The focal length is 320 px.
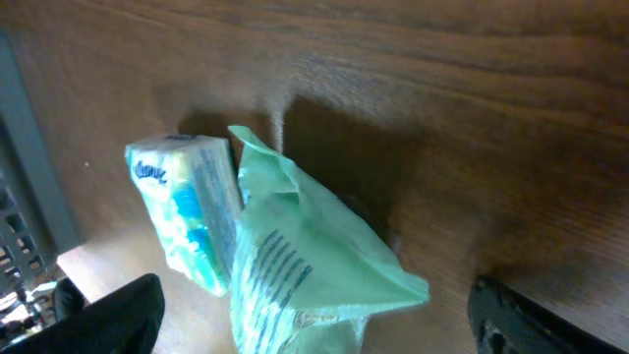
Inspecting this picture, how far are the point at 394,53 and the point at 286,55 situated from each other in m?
0.04

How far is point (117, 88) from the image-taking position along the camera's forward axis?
0.20 metres

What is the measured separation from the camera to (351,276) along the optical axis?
7.7cm

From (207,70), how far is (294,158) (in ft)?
0.19

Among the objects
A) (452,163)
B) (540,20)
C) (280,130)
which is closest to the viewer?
(540,20)

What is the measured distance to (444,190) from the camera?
0.10 meters

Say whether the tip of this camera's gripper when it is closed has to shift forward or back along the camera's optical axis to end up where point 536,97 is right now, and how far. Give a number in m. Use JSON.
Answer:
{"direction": "back", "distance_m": 0.021}

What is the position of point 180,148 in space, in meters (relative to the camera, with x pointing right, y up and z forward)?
(-0.055, 0.011, 0.133)

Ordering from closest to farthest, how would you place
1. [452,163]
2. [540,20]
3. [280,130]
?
[540,20] < [452,163] < [280,130]

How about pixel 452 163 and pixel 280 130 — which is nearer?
pixel 452 163

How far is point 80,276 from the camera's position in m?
0.56

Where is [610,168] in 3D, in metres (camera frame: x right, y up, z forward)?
(0.066, 0.002, 0.070)

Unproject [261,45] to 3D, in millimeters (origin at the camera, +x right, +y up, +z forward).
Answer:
(-18, 48, 118)

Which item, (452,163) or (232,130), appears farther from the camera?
(232,130)

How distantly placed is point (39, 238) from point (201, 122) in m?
0.39

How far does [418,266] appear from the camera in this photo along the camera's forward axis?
0.11 m

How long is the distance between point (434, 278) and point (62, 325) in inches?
4.04

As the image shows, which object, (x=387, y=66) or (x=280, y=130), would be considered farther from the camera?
(x=280, y=130)

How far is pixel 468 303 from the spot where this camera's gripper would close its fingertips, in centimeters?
4.8

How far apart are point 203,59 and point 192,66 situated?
11 mm

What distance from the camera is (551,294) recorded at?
8.7 centimetres

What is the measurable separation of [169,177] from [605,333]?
0.15 meters

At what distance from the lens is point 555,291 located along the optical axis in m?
0.09

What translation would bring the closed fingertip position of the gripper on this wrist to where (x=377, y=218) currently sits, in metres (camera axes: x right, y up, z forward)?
(0.024, 0.020, 0.019)

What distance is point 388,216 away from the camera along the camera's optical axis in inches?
4.36

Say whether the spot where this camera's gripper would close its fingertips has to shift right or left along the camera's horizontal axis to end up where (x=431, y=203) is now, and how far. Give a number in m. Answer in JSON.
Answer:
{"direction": "right", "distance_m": 0.038}

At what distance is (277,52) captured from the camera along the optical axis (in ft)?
0.38
